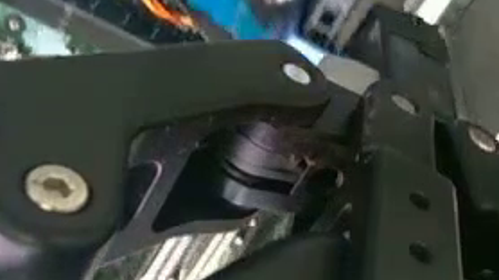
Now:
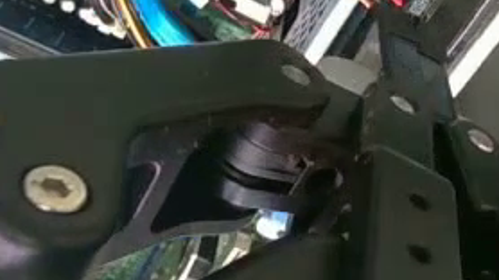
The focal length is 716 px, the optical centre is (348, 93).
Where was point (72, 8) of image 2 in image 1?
out of view
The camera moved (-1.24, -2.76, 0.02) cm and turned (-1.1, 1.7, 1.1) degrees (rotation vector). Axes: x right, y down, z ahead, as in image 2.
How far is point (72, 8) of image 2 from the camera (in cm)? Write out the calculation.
Match in image 1: out of view, so can't triangulate
Depth by eye: about 33.6 cm
